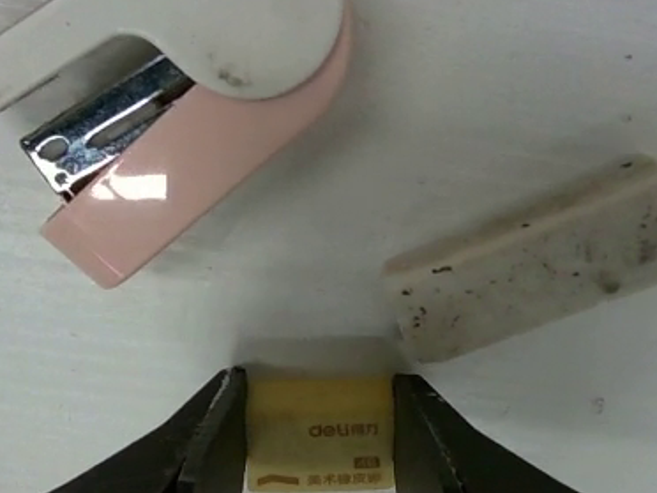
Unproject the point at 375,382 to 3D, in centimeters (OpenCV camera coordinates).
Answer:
(1.0, 2.9, 14.4)

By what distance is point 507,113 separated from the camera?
0.409 ft

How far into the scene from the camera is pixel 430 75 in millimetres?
122

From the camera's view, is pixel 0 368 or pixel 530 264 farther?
pixel 0 368

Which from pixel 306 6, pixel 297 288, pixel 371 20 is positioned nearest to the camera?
pixel 306 6

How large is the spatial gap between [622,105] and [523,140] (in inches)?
0.70

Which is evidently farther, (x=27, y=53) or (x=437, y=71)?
(x=437, y=71)

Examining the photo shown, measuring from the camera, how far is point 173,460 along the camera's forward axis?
0.305 ft

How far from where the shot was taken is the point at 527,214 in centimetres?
12.7

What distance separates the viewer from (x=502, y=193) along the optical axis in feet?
0.43

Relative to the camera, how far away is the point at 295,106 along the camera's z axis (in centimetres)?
10.1

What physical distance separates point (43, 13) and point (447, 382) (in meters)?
0.10

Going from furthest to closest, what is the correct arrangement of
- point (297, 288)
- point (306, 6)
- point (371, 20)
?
point (297, 288) → point (371, 20) → point (306, 6)

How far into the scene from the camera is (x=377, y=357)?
145mm

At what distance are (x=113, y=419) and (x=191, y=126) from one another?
3.17 inches

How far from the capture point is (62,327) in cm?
14.4

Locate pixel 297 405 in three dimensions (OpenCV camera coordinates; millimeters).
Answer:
(-6, 32, 138)

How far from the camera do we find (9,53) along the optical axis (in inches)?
3.83

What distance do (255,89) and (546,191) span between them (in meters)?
0.06

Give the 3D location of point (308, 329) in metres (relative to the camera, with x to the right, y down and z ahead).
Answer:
(-0.004, 0.017, 0.143)

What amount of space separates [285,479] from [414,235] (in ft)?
0.18

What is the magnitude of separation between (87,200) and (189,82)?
2.4 cm

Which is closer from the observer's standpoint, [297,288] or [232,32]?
[232,32]
